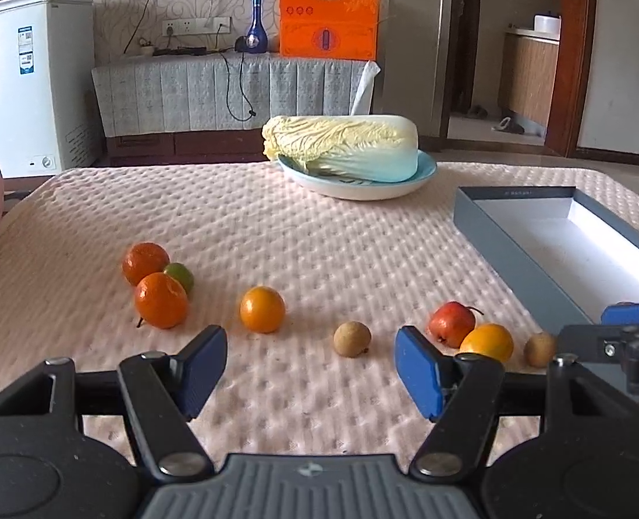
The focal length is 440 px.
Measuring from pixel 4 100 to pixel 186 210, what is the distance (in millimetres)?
1575

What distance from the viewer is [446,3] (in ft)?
6.352

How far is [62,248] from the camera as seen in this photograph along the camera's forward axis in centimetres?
37.9

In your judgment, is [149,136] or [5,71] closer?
[5,71]

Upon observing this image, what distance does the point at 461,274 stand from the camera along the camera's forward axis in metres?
0.378

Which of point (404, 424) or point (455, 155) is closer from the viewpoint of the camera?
point (404, 424)

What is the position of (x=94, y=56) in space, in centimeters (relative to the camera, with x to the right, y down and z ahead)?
(-119.1, -106.0, 189.0)

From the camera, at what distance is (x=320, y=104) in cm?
177.8

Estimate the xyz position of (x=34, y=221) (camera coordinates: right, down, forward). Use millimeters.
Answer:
(-331, -40, 426)

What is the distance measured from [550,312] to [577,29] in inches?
108.20

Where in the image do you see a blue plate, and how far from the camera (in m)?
(419, 177), 0.528 m

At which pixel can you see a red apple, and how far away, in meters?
[453,321], 0.282 meters

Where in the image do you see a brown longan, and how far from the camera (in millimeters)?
(350, 338), 278 millimeters

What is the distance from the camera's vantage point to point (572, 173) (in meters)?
0.666

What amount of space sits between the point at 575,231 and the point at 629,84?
2815 mm

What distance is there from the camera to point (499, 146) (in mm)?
2608

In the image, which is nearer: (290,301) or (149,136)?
(290,301)

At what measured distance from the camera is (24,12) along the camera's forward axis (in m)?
1.196

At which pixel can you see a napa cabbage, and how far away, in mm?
(342, 144), 514 mm

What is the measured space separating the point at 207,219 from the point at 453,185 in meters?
0.330

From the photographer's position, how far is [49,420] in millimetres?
65
